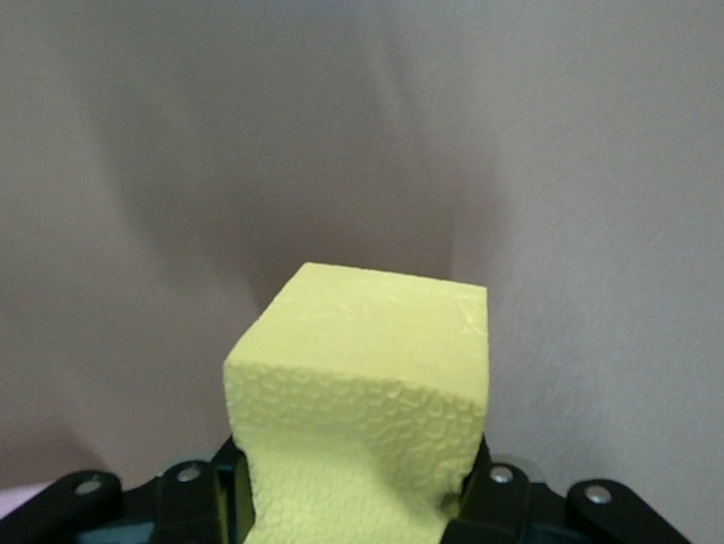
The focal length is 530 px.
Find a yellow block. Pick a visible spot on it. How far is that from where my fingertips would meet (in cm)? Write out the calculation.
Where the fingertips would meet: at (364, 444), depth ≈ 16.4 cm
Yellow block: at (358, 376), depth ≈ 10.8 cm
Forward = object depth - fingertip depth = 10.8 - 16.4 = -5.6 cm
Right of the fingertips ≈ 0.2 cm
Down from the fingertips ≈ -3.5 cm
Straight-line distance = sqrt(forward^2 + right^2 + down^2) = sqrt((-5.6)^2 + 0.2^2 + (-3.5)^2) = 6.6 cm
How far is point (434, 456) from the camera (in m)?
0.112
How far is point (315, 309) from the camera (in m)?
0.132
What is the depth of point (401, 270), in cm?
19.8
